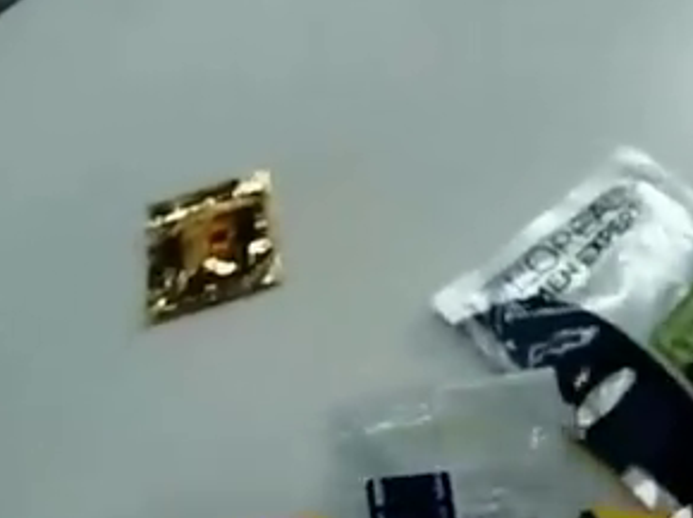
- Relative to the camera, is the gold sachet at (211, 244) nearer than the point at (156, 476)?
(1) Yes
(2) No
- 2
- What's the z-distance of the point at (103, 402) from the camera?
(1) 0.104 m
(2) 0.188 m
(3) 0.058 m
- 2
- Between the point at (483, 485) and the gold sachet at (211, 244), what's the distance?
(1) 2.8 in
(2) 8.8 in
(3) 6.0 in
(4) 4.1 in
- 3
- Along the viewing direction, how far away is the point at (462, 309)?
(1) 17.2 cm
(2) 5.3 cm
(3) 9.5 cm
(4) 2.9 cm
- 1
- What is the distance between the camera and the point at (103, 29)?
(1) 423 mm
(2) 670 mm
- 1
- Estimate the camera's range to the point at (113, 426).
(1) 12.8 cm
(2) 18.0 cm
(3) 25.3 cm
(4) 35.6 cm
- 2
